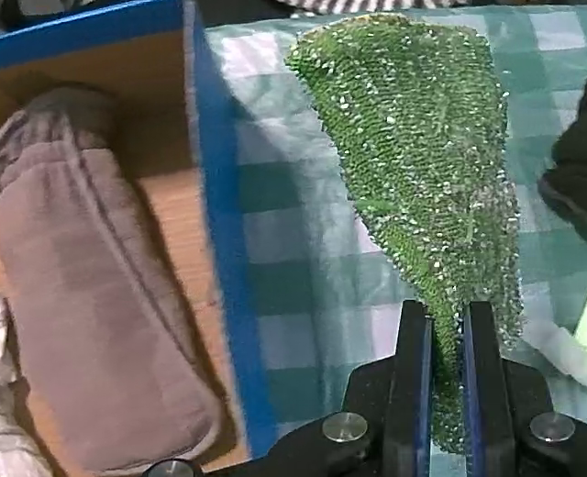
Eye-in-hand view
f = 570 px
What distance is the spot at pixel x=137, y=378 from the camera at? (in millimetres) 285 millimetres
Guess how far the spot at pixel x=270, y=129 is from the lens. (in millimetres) 338 millimetres
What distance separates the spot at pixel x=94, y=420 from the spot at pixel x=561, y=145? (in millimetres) 307 millimetres
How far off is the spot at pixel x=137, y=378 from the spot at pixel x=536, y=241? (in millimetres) 238 millimetres
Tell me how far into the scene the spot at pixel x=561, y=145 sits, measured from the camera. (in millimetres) 294 millimetres
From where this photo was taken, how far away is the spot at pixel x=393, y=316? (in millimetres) 310 millimetres
